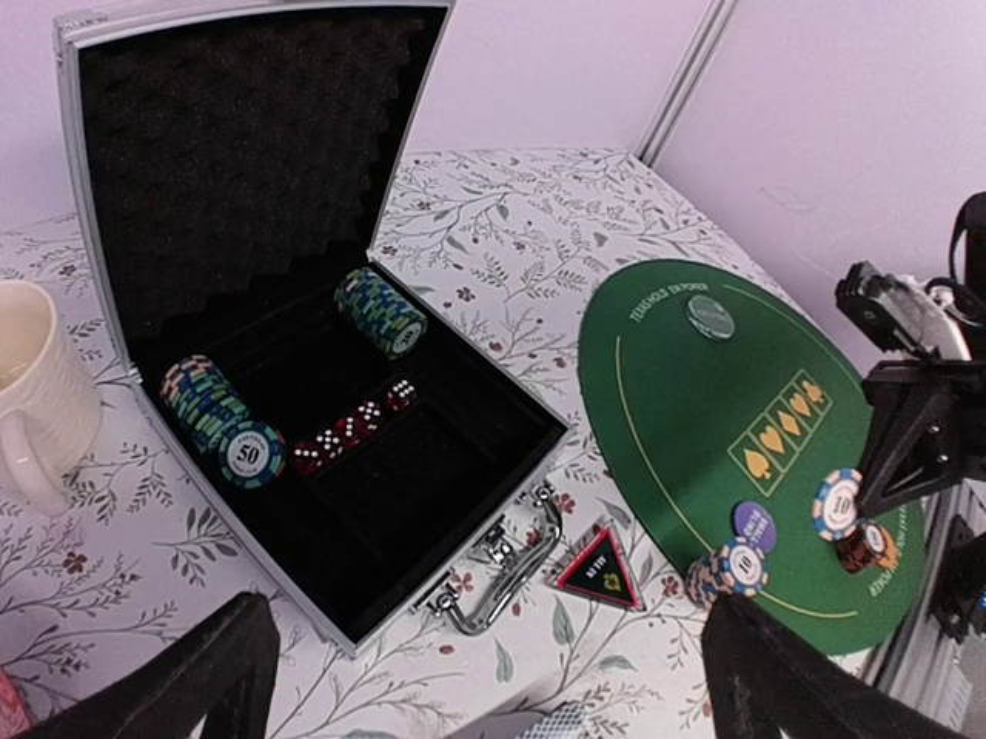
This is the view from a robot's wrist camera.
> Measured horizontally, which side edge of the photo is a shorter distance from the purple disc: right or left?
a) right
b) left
a
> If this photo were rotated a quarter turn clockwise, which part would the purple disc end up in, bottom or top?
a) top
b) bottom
b
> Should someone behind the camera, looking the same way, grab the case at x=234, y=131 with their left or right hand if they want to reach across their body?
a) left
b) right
b
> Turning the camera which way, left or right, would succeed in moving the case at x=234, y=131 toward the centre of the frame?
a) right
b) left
b
